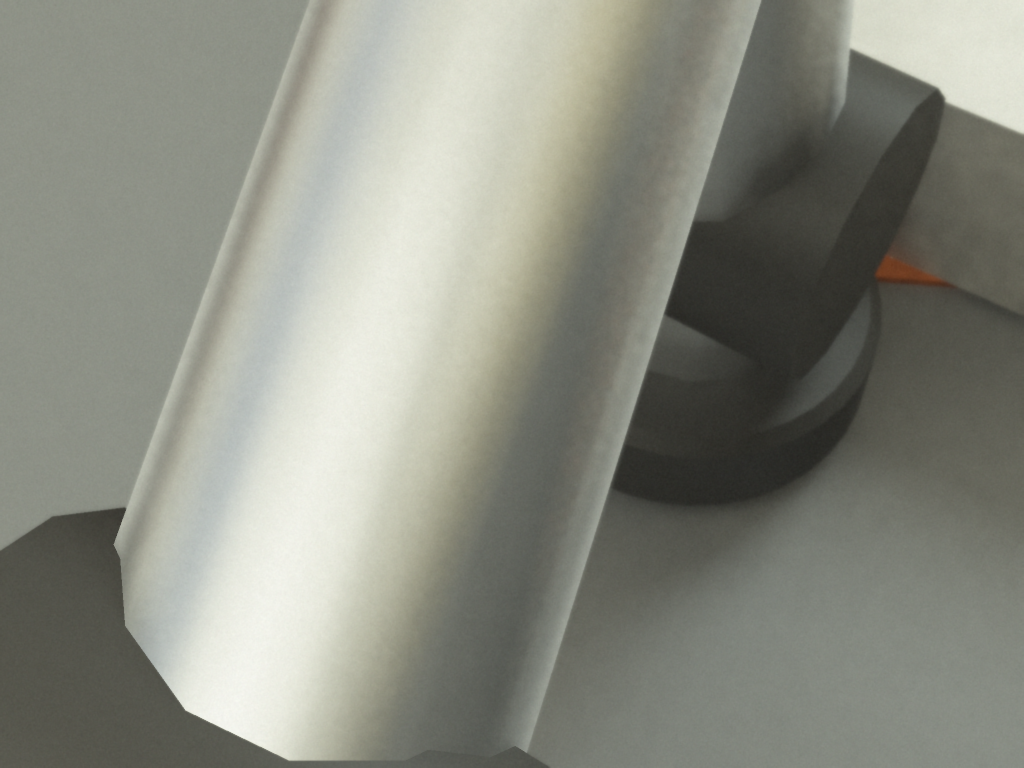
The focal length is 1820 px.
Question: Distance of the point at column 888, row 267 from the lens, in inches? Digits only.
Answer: 22.9

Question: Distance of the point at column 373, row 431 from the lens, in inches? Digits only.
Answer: 9.2

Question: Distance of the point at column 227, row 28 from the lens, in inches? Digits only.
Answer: 25.2

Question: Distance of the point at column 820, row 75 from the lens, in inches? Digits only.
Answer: 15.8

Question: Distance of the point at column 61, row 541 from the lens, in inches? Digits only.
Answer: 9.7

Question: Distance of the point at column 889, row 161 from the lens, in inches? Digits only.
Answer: 17.6

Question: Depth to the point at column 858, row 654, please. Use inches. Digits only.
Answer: 20.1

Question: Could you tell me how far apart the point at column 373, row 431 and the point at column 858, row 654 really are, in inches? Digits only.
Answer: 12.2

